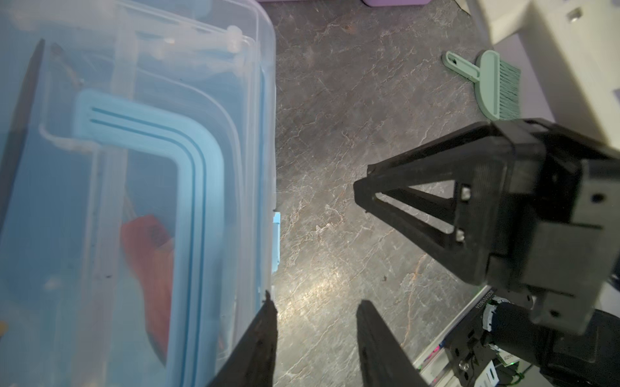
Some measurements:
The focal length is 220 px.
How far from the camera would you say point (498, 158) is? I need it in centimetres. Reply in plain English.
The camera's distance to point (498, 158) comes out to 8.3cm.
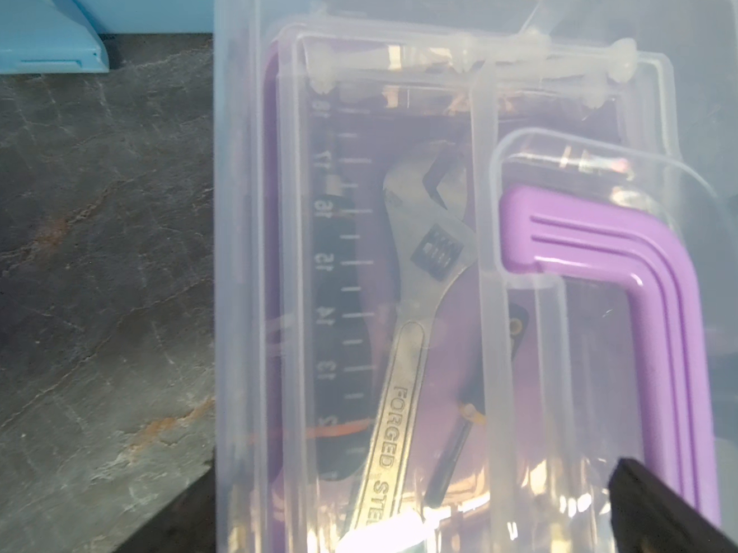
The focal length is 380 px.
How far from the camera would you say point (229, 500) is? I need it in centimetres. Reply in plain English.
The camera's distance to point (229, 500) comes out to 9.9cm.
